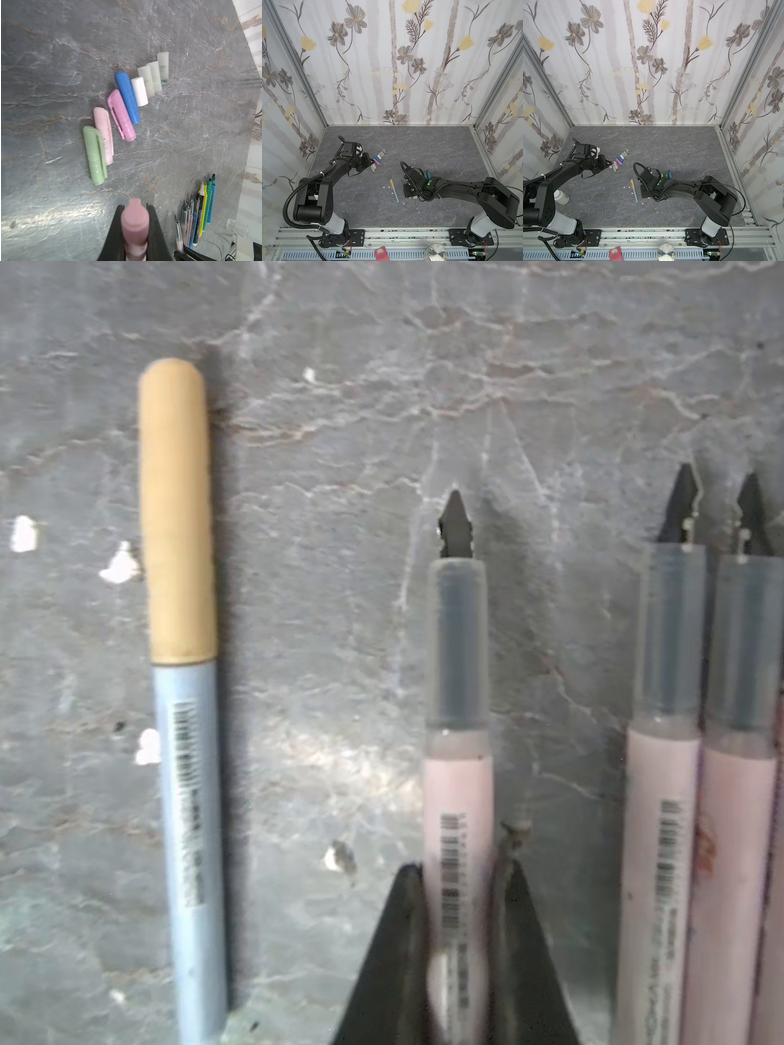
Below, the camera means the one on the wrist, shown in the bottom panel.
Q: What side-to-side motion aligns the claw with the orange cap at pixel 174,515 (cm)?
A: Left by 5.5 centimetres.
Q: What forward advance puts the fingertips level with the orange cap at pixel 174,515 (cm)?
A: 4.5 centimetres.
